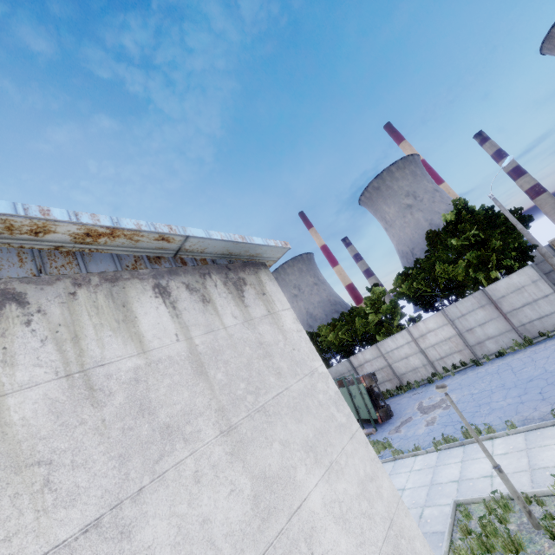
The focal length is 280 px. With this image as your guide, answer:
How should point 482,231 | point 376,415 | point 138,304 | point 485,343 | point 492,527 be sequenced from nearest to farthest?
point 138,304 → point 492,527 → point 376,415 → point 485,343 → point 482,231

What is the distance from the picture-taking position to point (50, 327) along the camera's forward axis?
317 cm

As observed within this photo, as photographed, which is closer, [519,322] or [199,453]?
[199,453]

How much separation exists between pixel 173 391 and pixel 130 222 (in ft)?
7.96

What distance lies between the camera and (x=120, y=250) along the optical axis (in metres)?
4.22

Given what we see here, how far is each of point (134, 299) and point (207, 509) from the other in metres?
2.77

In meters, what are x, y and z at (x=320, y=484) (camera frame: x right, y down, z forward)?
(0.65, 3.15, 4.23)

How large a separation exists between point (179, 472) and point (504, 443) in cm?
1117

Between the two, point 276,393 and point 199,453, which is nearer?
point 199,453

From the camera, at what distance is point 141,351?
144 inches

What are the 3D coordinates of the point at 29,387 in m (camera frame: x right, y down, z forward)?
(-2.48, 1.10, 2.78)

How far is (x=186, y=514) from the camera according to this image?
2990 mm

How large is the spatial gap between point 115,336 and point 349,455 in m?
4.33

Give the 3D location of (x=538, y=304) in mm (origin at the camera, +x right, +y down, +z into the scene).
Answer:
(15084, 1581, 16062)

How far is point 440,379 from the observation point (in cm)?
1856

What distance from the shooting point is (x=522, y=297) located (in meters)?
16.5

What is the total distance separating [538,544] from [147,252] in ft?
32.1

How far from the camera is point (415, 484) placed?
9.83 m

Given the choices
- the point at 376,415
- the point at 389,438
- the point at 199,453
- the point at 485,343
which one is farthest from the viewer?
the point at 485,343

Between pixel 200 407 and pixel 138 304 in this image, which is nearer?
pixel 200 407

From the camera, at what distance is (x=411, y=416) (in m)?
15.5

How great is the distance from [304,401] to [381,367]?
19.4 metres

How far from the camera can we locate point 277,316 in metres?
5.82
